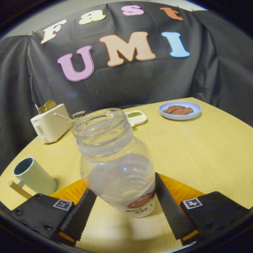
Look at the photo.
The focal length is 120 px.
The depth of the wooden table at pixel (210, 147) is 25 centimetres.
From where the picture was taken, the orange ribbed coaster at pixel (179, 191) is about 9 centimetres away.
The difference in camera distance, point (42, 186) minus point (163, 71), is -53 centimetres.
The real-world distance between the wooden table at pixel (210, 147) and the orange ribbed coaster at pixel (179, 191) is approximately 24 centimetres.
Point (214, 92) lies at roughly 68 centimetres from the camera.
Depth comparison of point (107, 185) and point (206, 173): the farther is point (206, 173).
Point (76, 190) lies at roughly 9 centimetres from the camera.
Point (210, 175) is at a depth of 17 centimetres.
